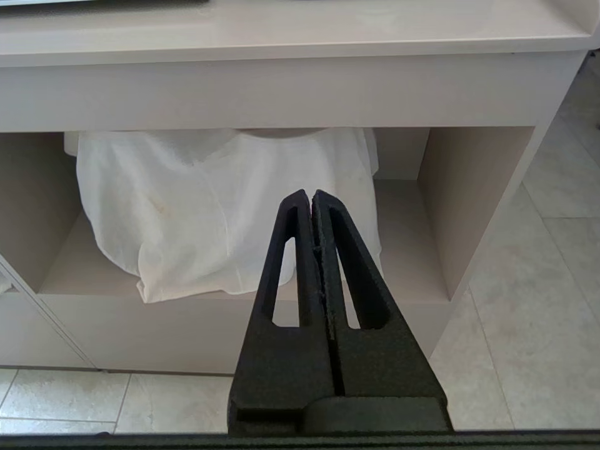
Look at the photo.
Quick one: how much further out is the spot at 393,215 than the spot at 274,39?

49.2 centimetres

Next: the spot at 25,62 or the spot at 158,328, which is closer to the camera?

the spot at 25,62

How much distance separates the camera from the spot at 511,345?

115.2 centimetres

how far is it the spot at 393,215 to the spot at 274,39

56.7 centimetres

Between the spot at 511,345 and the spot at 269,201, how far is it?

88.2 centimetres

